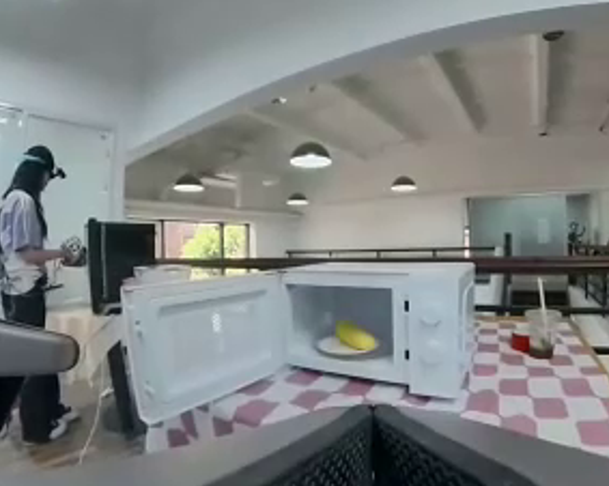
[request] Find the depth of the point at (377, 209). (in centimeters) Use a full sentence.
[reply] The camera is separated from the point at (377, 209) by 573.0 centimeters.
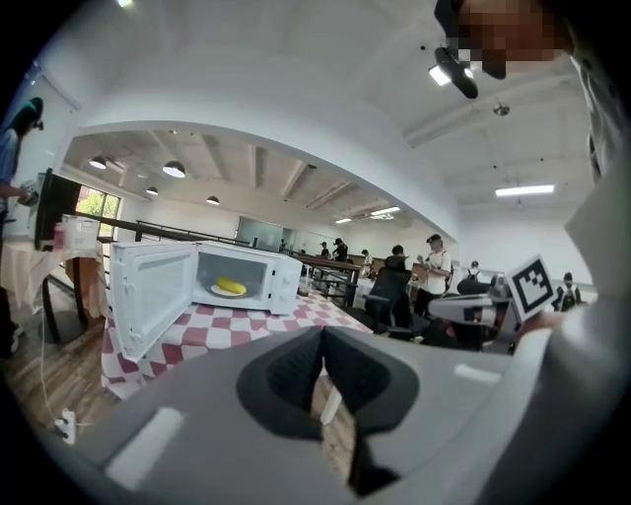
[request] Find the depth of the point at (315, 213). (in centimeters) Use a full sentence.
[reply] The camera is separated from the point at (315, 213) by 543.0 centimeters.
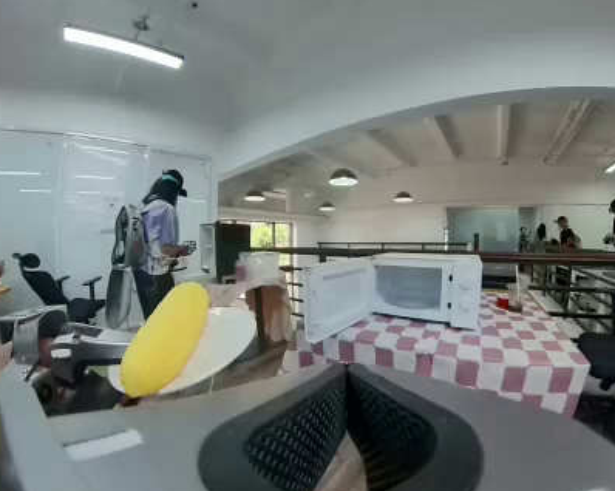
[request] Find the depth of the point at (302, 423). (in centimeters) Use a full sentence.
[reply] The camera is separated from the point at (302, 423) by 7.6 centimeters.
